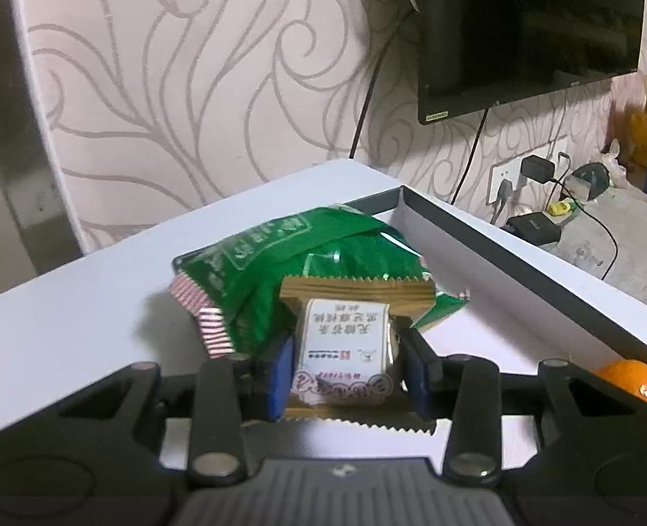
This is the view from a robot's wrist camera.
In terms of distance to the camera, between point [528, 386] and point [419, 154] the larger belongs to point [419, 154].
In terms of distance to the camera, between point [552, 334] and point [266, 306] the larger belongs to point [552, 334].
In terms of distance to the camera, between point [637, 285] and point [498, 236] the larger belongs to point [637, 285].
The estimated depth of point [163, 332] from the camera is 26.2 centimetres.
